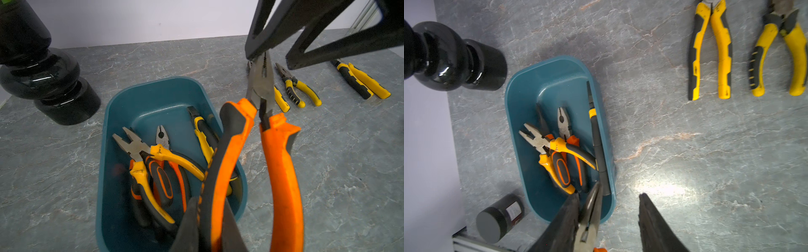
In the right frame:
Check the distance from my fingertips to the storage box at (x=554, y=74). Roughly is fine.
23 cm
